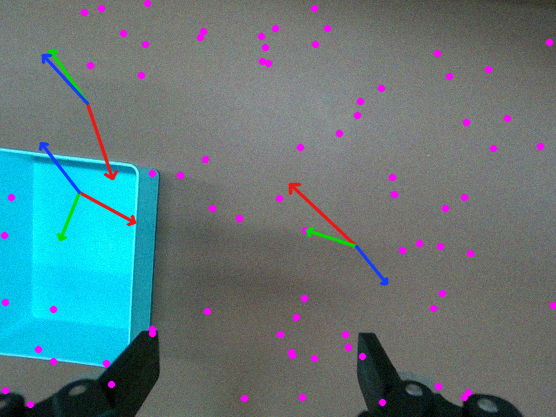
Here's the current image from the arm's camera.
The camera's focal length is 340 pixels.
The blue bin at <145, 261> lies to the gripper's left.
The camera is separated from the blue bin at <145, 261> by 21.8 inches.
